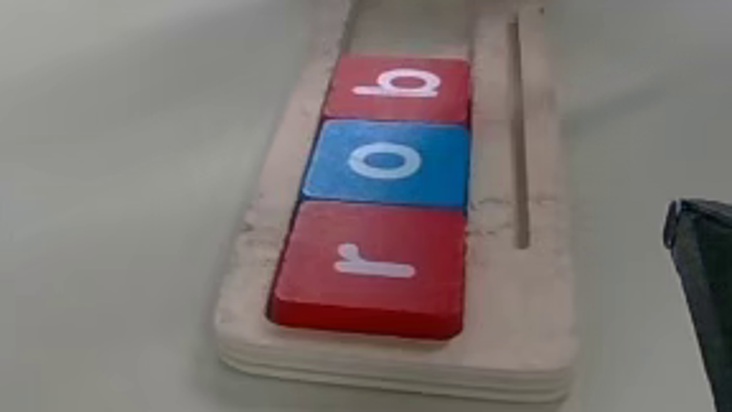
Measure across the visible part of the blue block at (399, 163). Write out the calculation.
Real size ≈ 3.0 cm
Opposite edges: (313, 158), (467, 167)
Size in the image = √((467 − 313)² + (167 − 158)²) = 154 px
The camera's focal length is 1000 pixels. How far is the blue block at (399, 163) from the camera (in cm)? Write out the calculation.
Distance = focal length × real size ÷ size in the image = 1000 × 3.0 ÷ 154 = 19.5 cm
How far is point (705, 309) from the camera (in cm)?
9.5
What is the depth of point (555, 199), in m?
0.184
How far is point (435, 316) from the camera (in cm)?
15.5
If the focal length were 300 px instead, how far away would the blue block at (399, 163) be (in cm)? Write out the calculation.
Distance = focal length × real size ÷ size in the image = 300 × 3.0 ÷ 154 = 5.8 cm
